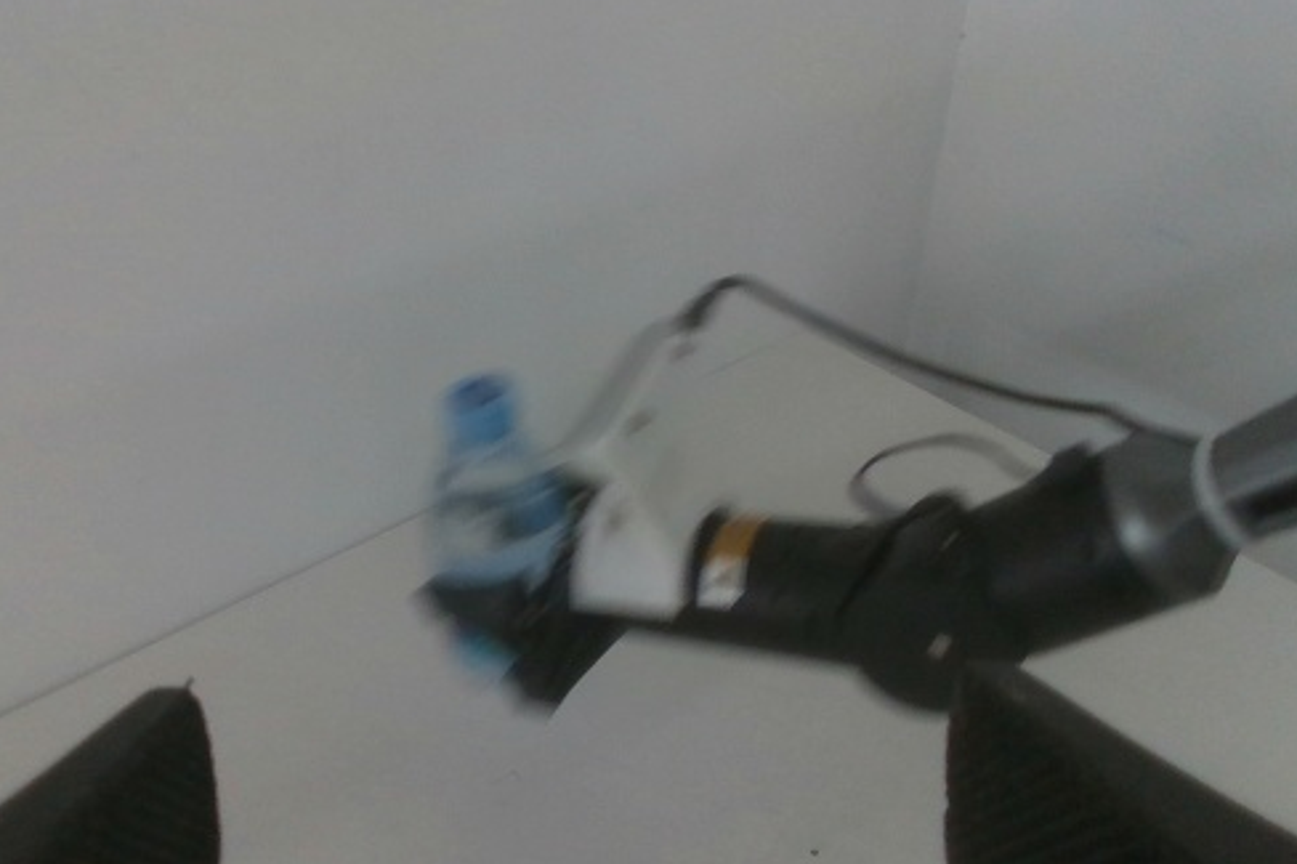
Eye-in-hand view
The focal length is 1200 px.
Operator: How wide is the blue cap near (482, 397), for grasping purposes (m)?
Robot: Approx. 0.028 m
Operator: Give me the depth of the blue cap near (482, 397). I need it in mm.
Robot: Approx. 518 mm
